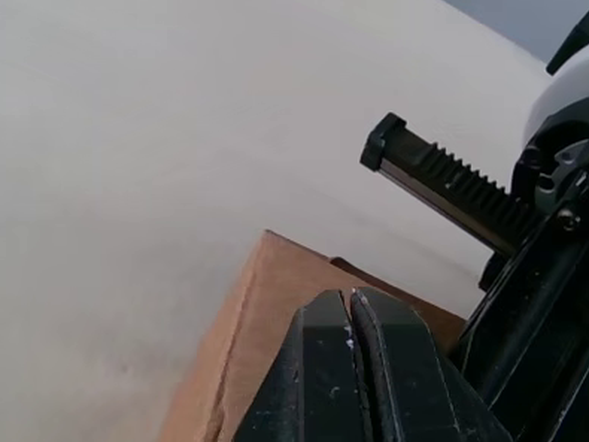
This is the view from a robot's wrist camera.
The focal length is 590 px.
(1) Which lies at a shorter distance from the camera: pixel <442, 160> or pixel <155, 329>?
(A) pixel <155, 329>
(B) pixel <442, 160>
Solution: B
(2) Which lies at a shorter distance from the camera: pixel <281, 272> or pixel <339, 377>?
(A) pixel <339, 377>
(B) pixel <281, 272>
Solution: A
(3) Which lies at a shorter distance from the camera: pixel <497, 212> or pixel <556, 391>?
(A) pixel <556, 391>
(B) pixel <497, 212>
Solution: A
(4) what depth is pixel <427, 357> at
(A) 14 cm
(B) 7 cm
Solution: B
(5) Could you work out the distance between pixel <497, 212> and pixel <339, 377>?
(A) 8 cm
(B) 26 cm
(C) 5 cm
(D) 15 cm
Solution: A
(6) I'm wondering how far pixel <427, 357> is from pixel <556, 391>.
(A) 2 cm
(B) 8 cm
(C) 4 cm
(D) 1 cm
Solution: C
